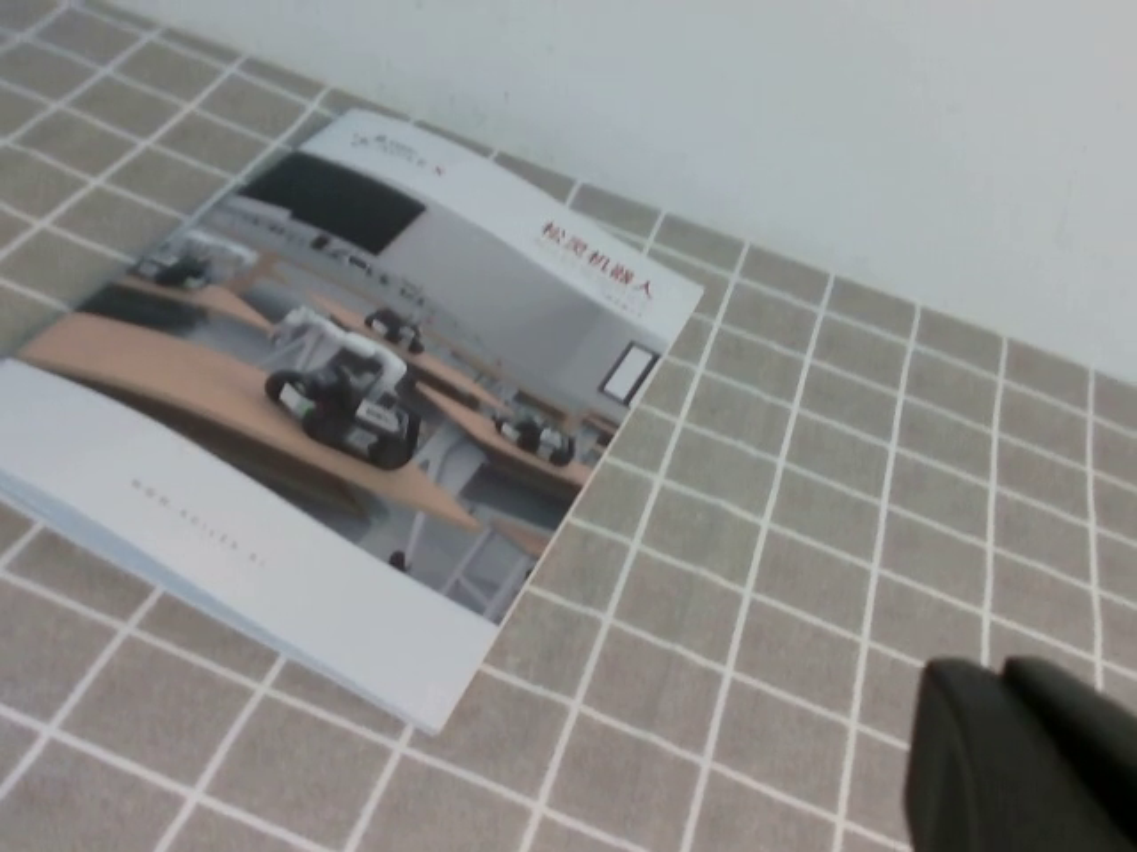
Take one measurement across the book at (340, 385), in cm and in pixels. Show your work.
Physical span ≈ 20.9 cm
Edge pixels: (136, 263), (562, 519)
Span in the image = √((562 − 136)² + (519 − 263)²) = 497 px
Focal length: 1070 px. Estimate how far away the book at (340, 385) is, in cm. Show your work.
Depth = focal length × physical span / span in the image = 1070 × 20.9 / 497 = 45.0 cm
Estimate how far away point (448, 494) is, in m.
0.41
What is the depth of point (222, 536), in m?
0.37
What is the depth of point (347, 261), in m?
0.48
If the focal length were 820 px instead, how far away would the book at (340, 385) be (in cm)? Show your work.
Depth = focal length × physical span / span in the image = 820 × 20.9 / 497 = 34.5 cm
